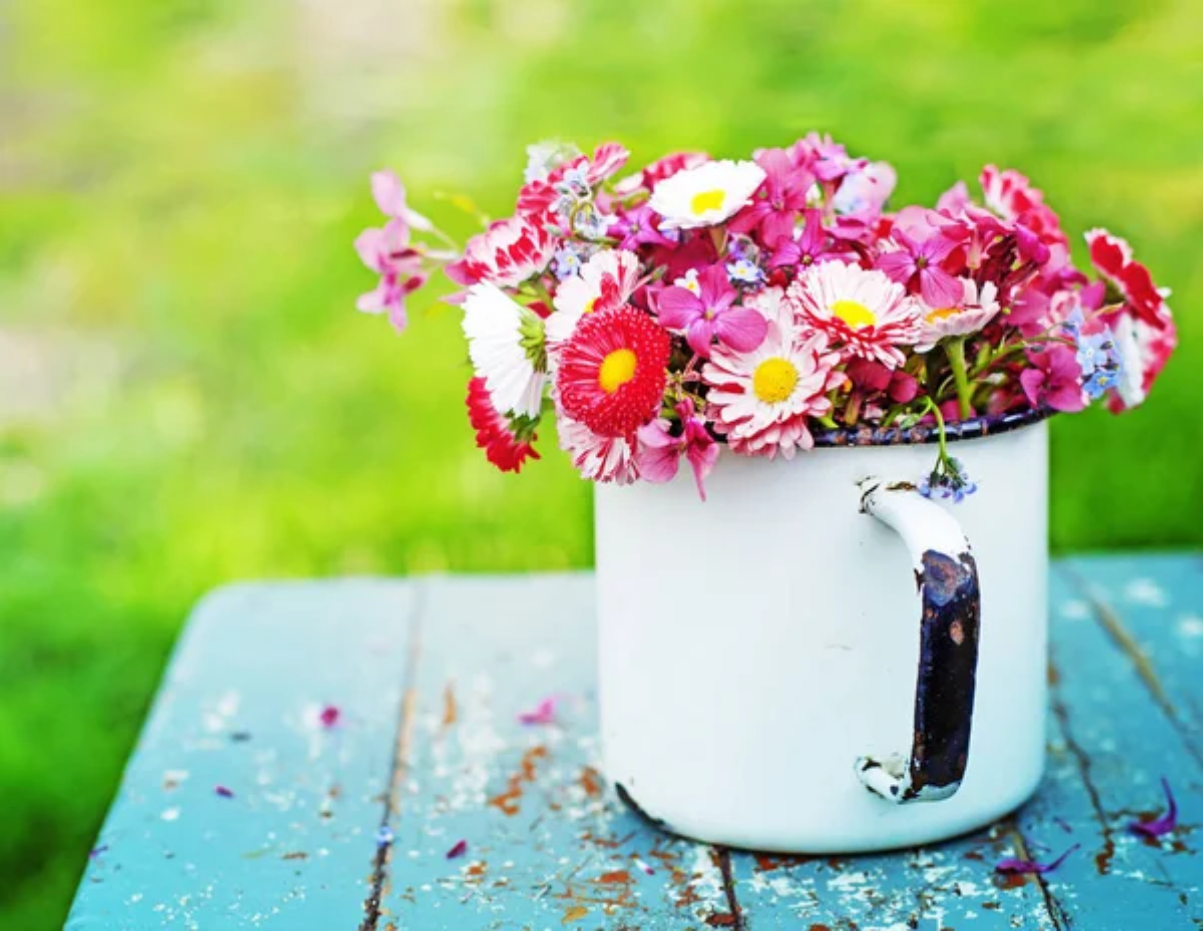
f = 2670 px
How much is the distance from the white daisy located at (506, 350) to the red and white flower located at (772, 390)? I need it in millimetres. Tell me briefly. About 53 millimeters, straight-line.
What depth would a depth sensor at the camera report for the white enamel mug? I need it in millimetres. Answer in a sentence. The depth is 528 millimeters.
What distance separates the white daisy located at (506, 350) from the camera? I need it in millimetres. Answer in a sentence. That's 516 millimeters.
